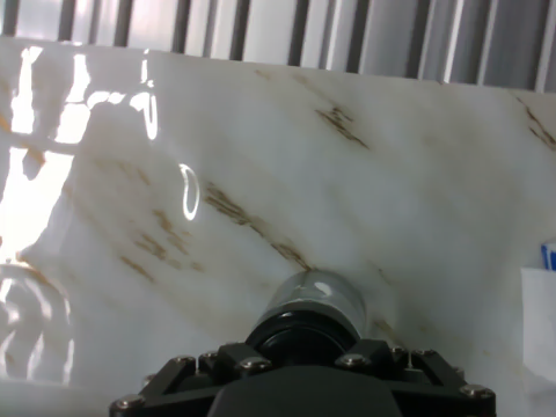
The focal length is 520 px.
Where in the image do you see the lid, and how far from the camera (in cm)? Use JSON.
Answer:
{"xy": [306, 331], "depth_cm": 23.9}

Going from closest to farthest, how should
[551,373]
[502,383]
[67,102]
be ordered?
[551,373] < [502,383] < [67,102]

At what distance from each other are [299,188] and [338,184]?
0.03 meters

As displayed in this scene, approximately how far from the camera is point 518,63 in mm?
348

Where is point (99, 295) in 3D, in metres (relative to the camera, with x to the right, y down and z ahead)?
(-0.126, 0.062, 0.380)

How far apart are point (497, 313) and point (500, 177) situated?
0.09 metres

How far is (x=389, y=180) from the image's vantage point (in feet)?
1.17

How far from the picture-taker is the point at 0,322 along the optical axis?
0.39 metres

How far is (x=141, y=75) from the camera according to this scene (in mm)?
373

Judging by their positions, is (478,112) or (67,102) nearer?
(478,112)

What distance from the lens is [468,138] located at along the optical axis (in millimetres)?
350

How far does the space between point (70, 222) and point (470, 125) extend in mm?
287

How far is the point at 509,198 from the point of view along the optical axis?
1.139ft

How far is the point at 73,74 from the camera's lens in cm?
37.8

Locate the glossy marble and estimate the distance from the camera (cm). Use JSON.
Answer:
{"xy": [43, 174], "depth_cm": 38.2}

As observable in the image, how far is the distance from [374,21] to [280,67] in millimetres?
72

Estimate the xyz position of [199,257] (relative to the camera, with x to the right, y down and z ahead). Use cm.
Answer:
(-5.5, 3.4, 37.1)

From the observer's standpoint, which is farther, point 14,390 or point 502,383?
point 14,390

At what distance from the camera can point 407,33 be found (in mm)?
355
